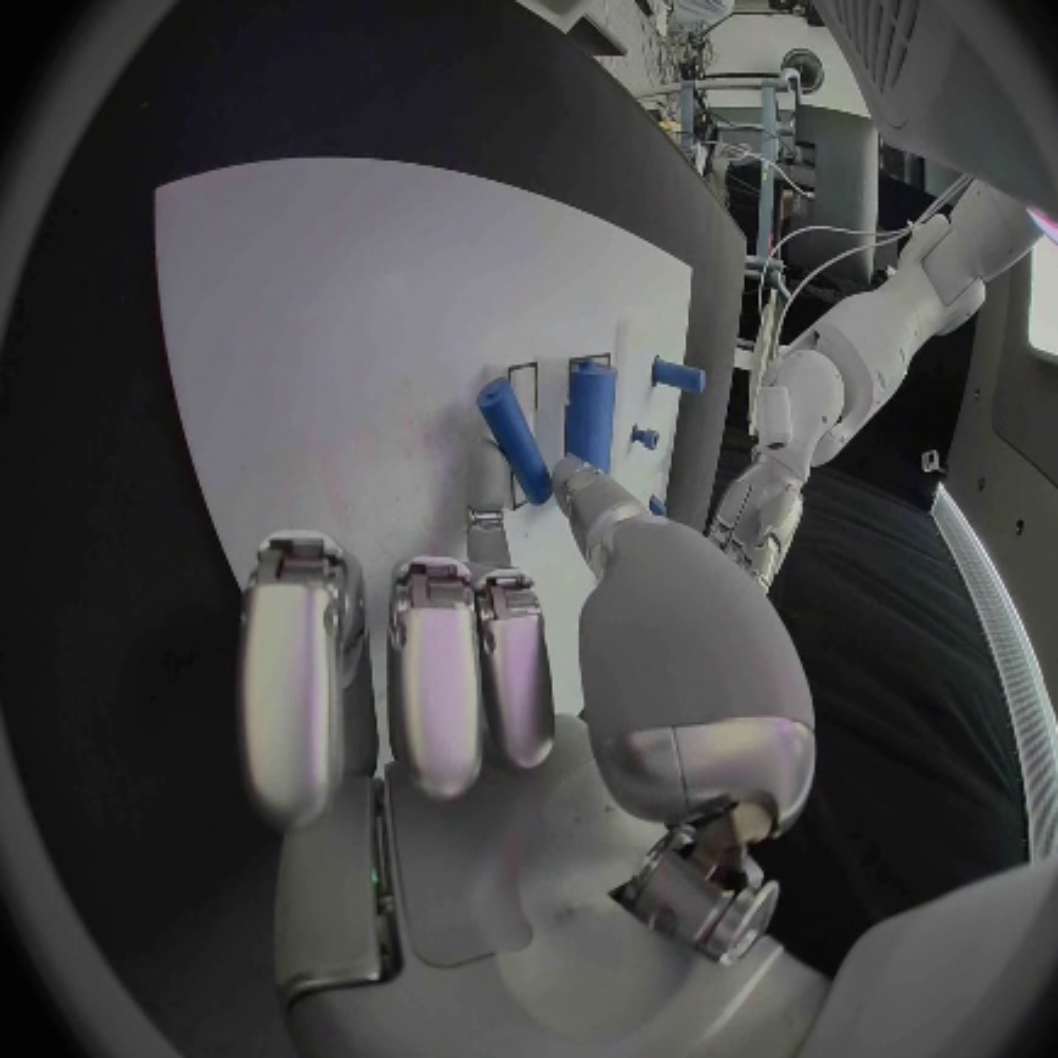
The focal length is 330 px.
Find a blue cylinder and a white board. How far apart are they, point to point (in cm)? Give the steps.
Blue cylinder: pixel (589, 385), depth ≈ 15.7 cm
White board: pixel (334, 329), depth ≈ 8.6 cm
Gap in the image plane ≈ 9.1 cm
Depth gap = 15.7 − 8.6 = 7.1 cm
Straight-line distance = √(gap in the image plane² + depth gap²) = √(9.1² + 7.1²) = 11.5 cm
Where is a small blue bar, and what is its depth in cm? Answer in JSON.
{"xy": [670, 373], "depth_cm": 24.5}
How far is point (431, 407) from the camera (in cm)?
12.4
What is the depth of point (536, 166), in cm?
12.6
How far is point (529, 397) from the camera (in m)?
0.151
